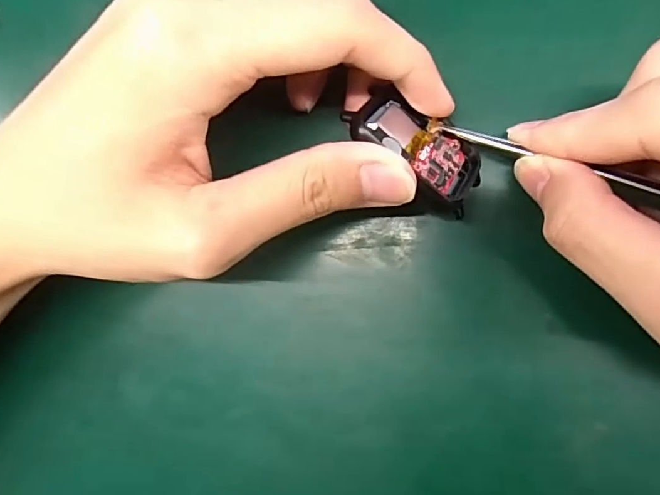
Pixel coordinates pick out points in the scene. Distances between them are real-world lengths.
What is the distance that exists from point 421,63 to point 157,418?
16.7cm

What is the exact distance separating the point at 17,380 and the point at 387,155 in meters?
0.17

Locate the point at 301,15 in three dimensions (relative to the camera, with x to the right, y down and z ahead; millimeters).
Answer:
(-7, -59, 131)

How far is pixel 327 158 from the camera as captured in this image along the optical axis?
14.6 cm

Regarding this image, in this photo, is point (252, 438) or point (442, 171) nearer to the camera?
point (442, 171)

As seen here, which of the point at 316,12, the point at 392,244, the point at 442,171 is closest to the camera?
the point at 316,12

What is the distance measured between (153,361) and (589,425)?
0.539 feet

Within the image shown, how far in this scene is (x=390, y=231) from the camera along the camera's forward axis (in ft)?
0.60

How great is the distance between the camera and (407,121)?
6.81 inches

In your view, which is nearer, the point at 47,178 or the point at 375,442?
the point at 47,178

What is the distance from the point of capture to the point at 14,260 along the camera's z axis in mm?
158

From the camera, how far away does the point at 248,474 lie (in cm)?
19.4

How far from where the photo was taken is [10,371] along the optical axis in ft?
0.69

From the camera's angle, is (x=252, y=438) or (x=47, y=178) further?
(x=252, y=438)

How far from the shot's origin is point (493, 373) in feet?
0.58

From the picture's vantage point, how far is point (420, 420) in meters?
0.18

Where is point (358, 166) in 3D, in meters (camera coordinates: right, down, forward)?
(0.009, -0.023, 0.146)

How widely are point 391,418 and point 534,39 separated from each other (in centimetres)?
14.8

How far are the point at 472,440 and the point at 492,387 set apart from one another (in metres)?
0.02

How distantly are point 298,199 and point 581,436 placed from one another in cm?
12.8

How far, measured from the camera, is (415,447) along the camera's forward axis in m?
0.18

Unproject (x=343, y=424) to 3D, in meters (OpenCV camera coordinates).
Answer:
(0.006, 0.067, 0.187)

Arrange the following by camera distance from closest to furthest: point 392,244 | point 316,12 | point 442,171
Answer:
point 316,12 → point 442,171 → point 392,244
